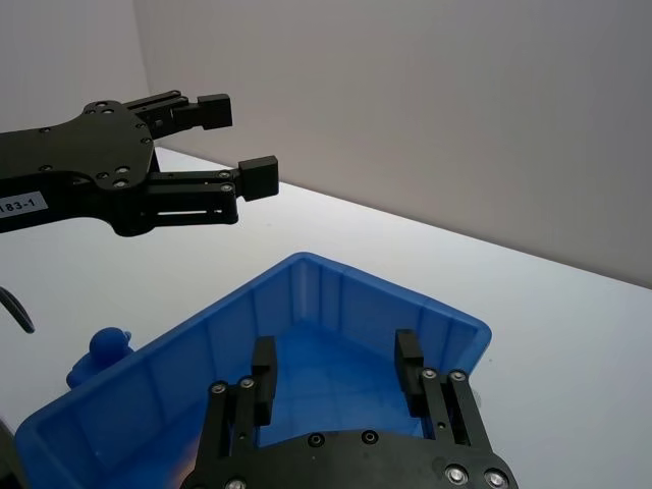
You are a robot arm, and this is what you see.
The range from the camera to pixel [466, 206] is 536 millimetres.
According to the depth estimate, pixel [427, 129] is 520 millimetres from the camera.
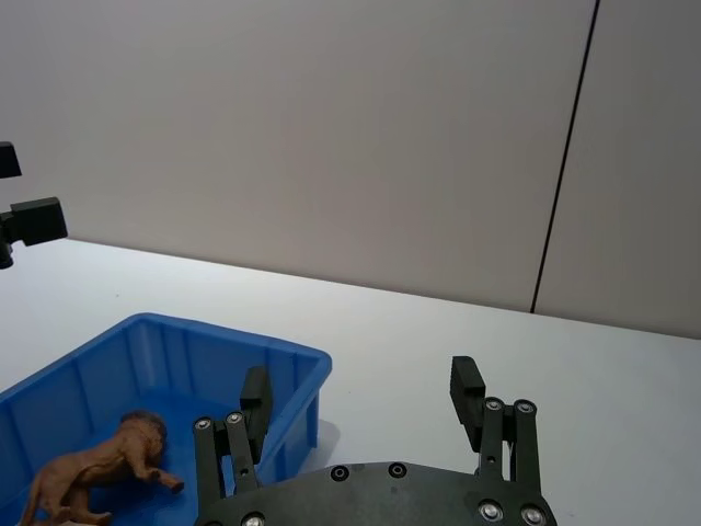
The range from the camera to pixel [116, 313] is 498 millimetres.
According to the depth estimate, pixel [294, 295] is 555 millimetres from the camera.
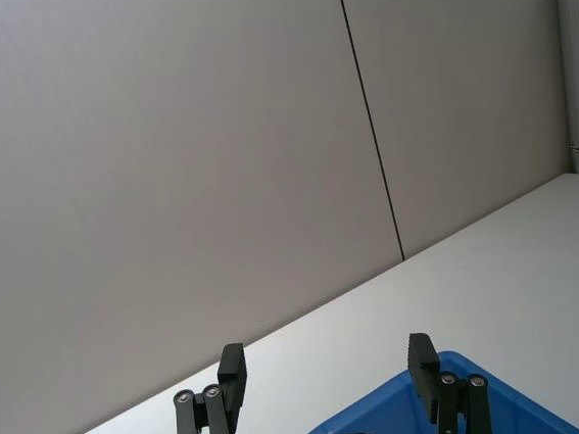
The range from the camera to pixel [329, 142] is 559 millimetres.
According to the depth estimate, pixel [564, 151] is 782 millimetres from the camera.
